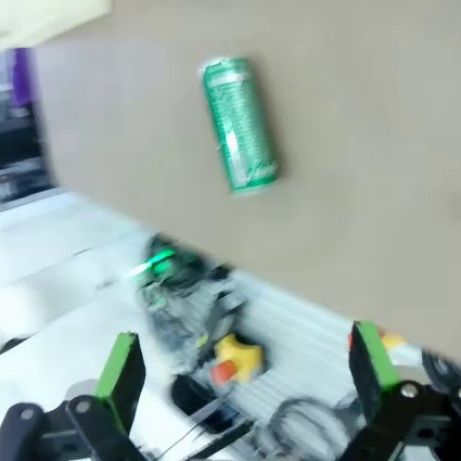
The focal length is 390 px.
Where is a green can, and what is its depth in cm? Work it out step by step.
Position in the image: (228, 76)
Endpoints: (222, 58), (257, 190)
Size in the image = √((257 − 222)² + (190 − 58)²) = 137 px
Real size ≈ 13.2 cm
Distance from the camera = focal length × real size / size in the image = 390 × 13.2 / 137 = 37.6 cm
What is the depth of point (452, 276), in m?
0.293
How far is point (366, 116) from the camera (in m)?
0.311
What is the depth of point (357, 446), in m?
0.083
